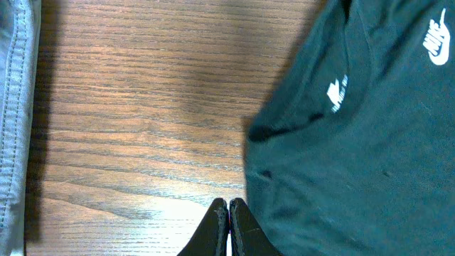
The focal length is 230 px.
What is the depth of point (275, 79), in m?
0.197
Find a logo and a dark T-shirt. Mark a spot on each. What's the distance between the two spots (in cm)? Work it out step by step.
Logo: at (337, 91), depth ≈ 18.8 cm
Dark T-shirt: at (351, 153), depth ≈ 18.6 cm
Difference across the image ≈ 5.2 cm
Depth difference = 18.8 - 18.6 = 0.2 cm
Total distance = sqrt(difference across the image^2 + depth difference^2) = sqrt(5.2^2 + 0.2^2) = 5.2 cm
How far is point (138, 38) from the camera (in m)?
0.191
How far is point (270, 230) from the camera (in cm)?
18.6
